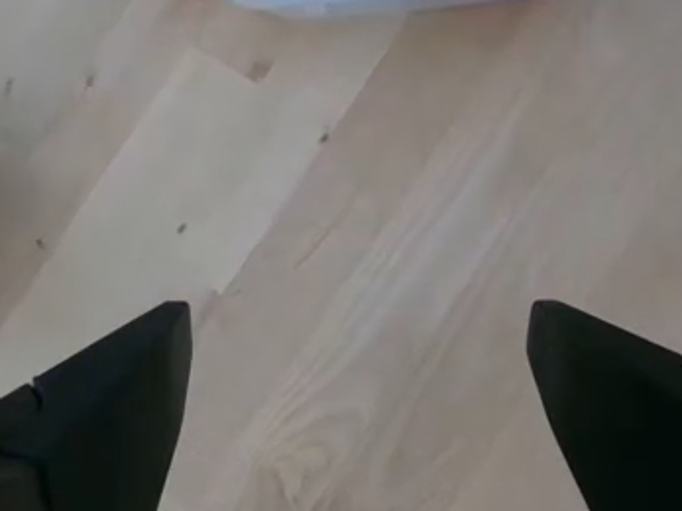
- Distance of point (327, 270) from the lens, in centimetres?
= 30.6
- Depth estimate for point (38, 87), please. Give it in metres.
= 0.345
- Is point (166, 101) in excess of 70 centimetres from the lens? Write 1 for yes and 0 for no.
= 0
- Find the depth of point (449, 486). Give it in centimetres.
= 28.7
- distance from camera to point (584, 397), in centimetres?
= 9.1
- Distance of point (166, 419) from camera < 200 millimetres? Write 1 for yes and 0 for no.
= 1
